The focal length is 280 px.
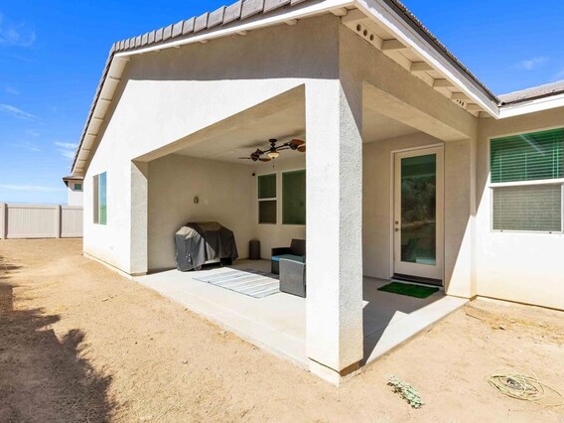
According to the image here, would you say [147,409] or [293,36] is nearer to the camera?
[147,409]

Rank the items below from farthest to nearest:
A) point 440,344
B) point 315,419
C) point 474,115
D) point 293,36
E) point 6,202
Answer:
1. point 6,202
2. point 474,115
3. point 440,344
4. point 293,36
5. point 315,419

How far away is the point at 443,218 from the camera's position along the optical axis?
5684 mm

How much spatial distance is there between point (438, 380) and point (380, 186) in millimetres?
4335

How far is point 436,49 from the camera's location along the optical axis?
312cm

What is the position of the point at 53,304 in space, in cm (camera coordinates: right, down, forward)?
(-427, 173, 510)

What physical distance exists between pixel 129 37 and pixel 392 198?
655 cm

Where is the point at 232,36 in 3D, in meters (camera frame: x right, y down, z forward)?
(-0.66, -2.34, 3.75)

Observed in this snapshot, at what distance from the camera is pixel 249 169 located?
9541 mm

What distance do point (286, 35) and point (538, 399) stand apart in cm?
421

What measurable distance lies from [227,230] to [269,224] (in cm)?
151

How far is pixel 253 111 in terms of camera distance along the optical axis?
356 centimetres

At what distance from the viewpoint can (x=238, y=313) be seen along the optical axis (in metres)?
4.34

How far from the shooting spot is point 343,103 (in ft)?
8.48

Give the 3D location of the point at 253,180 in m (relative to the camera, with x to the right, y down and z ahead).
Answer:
(-0.98, -1.06, 9.59)

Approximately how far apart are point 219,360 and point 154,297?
294cm

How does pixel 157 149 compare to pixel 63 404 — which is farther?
pixel 157 149

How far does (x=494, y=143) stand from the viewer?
5.18 meters

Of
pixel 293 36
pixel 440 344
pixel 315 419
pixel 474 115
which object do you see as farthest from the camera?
pixel 474 115

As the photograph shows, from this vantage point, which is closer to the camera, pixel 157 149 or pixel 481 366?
pixel 481 366

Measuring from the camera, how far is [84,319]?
14.4 ft

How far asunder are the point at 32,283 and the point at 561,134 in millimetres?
11022

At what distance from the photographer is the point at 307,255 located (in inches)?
111
